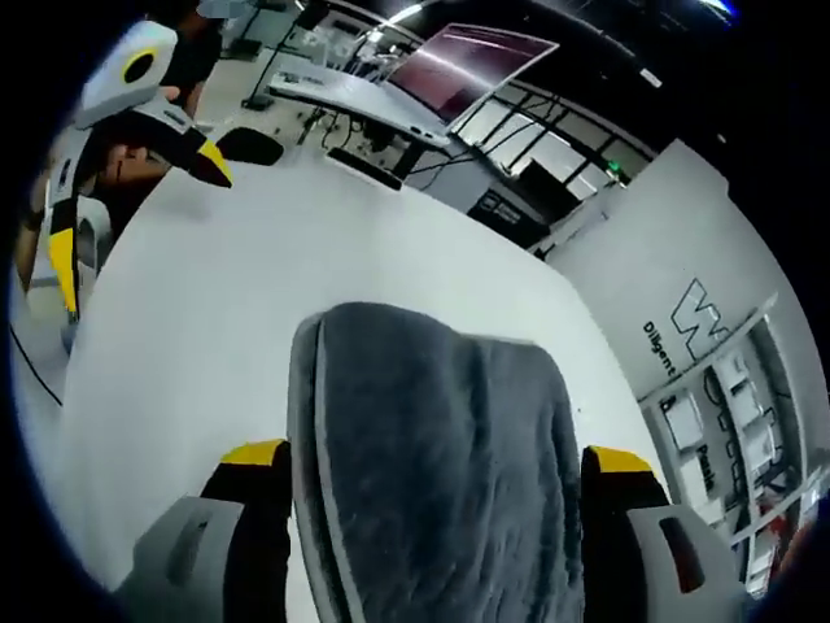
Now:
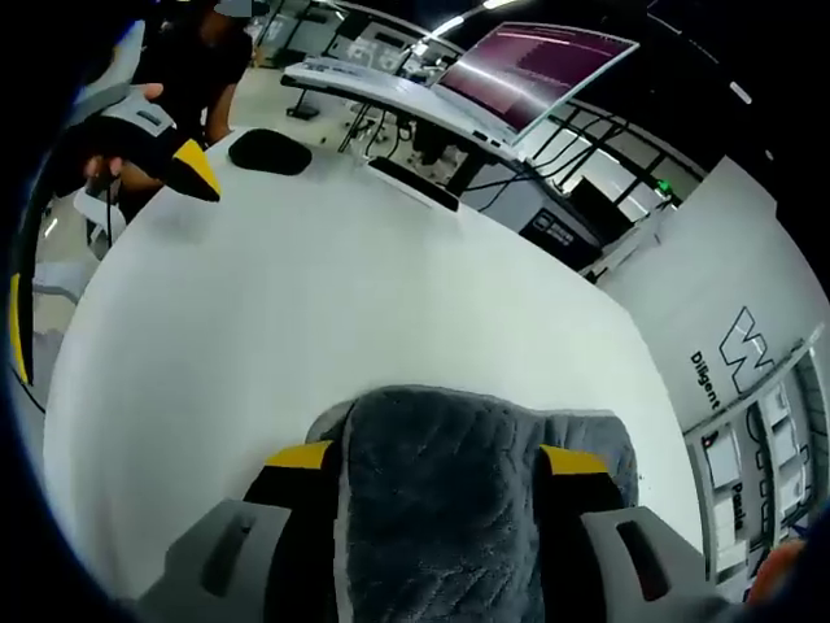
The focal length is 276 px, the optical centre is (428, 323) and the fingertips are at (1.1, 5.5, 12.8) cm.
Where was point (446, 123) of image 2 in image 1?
[389, 121]
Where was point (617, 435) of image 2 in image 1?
[545, 363]
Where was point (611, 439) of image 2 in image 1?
[538, 364]
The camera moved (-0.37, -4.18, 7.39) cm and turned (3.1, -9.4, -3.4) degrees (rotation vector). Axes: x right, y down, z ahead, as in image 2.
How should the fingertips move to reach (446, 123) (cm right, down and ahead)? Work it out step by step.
Match in image 1: (389, 121)
Lens distortion: too large to triangulate
Depth ≈ 21.5 cm
Right of the camera ≈ 1.8 cm
Down from the camera ≈ -19.2 cm
Offset = (right, down, depth) - fingertips = (1.8, -19.2, 21.5) - (1.1, 5.5, 12.8) = (0.7, -24.7, 8.7) cm
Is that point where the fingertips would close? no
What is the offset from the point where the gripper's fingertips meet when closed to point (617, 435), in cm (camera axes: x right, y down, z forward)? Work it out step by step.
Match in image 1: (545, 363)
Lens distortion: too large to triangulate
Depth ≈ 22.9 cm
Right of the camera ≈ 20.5 cm
Down from the camera ≈ 12.1 cm
Offset = (right, down, depth) - fingertips = (20.5, 12.1, 22.9) - (1.1, 5.5, 12.8) = (19.4, 6.6, 10.1) cm
Is that point where the fingertips would close? no
